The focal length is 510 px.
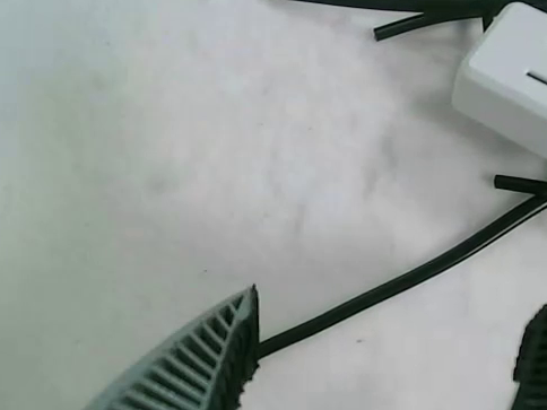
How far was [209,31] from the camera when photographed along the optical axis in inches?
7.63

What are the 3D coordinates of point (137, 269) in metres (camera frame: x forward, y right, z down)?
(0.181, -0.048, 0.023)

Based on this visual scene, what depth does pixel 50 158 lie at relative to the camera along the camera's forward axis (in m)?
0.196

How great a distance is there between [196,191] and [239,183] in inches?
0.62

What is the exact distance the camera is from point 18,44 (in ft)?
0.681

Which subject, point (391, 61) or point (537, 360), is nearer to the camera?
point (537, 360)

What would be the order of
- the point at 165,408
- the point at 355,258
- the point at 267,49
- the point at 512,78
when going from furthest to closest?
the point at 267,49 → the point at 355,258 → the point at 512,78 → the point at 165,408

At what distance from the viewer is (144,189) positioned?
18.7 centimetres

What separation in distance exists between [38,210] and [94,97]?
47 millimetres

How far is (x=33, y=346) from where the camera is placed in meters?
0.183

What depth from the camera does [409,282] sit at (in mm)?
161

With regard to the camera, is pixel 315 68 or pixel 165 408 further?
pixel 315 68

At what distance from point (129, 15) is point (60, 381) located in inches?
5.41

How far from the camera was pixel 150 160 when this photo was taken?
0.188 m

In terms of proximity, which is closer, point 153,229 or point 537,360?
point 537,360

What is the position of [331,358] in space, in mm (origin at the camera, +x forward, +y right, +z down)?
(164, 19, 50)

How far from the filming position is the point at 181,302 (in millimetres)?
176

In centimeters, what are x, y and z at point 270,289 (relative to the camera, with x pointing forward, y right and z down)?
(17.1, -0.1, 2.9)

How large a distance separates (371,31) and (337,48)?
13mm

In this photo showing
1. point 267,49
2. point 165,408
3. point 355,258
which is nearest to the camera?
point 165,408

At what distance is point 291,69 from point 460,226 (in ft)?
0.265

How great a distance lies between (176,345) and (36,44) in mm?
159

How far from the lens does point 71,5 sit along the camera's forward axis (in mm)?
207
